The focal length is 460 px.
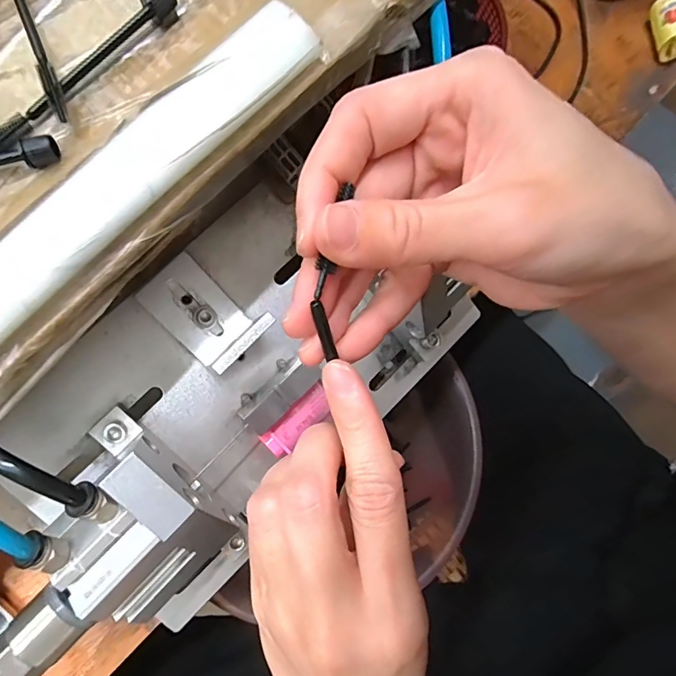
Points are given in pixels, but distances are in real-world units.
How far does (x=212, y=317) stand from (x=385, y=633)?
17.7 centimetres

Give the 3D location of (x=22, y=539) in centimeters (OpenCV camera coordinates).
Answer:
(-12.7, 8.1, 16.7)

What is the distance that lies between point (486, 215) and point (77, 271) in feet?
0.459

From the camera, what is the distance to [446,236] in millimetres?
130

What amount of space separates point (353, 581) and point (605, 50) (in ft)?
1.451

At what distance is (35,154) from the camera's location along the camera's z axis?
0.555 feet

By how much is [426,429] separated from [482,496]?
0.454ft

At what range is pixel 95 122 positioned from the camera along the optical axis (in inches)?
7.15

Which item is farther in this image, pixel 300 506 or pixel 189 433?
pixel 189 433

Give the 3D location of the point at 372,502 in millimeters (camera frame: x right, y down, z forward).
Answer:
(10, 50, 135)

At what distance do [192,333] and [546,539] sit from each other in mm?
345

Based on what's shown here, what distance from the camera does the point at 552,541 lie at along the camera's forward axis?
1.279 feet

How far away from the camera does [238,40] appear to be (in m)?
0.181

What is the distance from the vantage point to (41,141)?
0.556 ft

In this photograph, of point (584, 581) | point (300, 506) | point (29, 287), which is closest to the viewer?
point (300, 506)

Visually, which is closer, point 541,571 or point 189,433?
point 189,433

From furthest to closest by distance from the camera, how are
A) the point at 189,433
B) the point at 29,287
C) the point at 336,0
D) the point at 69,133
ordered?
the point at 189,433
the point at 336,0
the point at 69,133
the point at 29,287

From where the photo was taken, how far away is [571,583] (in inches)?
13.99

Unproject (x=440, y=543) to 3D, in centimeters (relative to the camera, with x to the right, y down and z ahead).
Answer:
(11.3, 23.2, 50.2)

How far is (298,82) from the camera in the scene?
19.2cm

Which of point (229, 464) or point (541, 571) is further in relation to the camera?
point (541, 571)

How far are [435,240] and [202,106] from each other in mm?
108

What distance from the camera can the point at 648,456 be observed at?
455 millimetres
